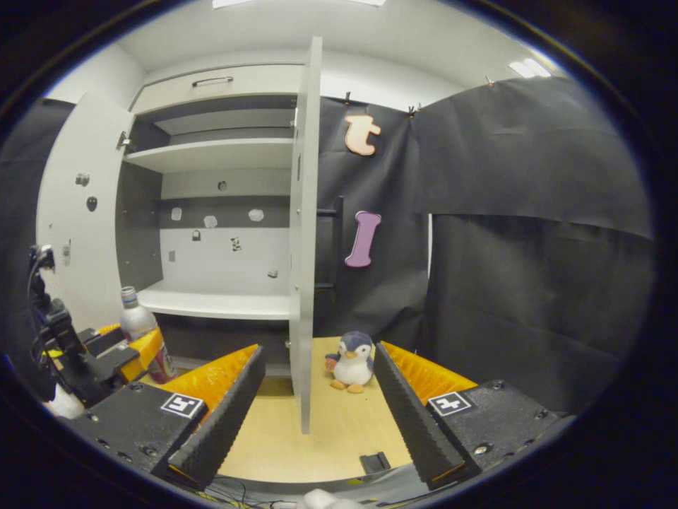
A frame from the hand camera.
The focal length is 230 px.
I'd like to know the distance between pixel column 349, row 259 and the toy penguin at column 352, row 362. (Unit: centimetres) It's about 56 centimetres.
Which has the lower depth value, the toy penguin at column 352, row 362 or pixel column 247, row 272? The nearer one is the toy penguin at column 352, row 362.
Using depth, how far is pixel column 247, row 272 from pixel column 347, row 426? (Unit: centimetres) My estimate is 63 centimetres.
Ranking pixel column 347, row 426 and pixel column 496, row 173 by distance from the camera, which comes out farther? Pixel column 496, row 173.
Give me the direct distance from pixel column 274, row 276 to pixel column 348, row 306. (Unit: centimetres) That's roughly 50 centimetres.
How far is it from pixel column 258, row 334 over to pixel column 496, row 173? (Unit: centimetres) Looks like 108 centimetres.
